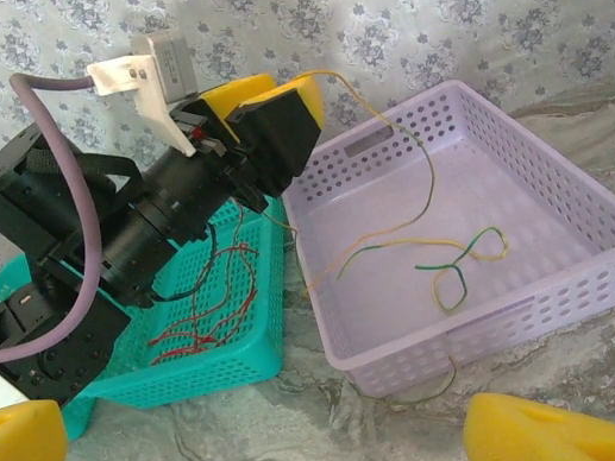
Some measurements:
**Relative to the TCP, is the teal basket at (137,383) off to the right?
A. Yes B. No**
B

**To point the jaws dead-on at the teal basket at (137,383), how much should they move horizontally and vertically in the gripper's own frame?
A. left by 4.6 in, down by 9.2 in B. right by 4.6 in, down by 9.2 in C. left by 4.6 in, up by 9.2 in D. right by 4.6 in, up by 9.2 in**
A

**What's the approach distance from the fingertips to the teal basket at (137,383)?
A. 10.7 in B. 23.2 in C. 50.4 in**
A

